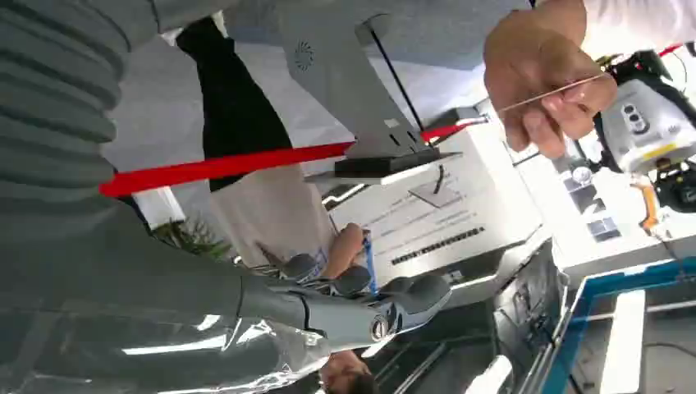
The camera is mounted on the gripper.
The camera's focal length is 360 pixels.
**Question:** I need to know: is pixel column 470, row 88 nearer the camera than pixel column 441, row 61 is?
**Answer:** no

**Question:** Estimate how far from the lens pixel column 169, row 145 is.
**Answer:** 255 cm

**Question:** Between pixel column 169, row 145 and pixel column 638, row 324, what's the distance?
**Answer:** 384 cm

**Question:** Distance, pixel column 575, row 339 to pixel column 439, row 114?
**Answer:** 366 cm

**Question:** Distance of pixel column 439, row 114 from the lens?
**Answer:** 566 cm

**Question:** Work out how far pixel column 575, row 339 is from the camera's viewpoint.
**Answer:** 319 cm

**Question:** Depth-wise, pixel column 638, row 324 or pixel column 672, row 306: which comes first?
**Answer:** pixel column 638, row 324

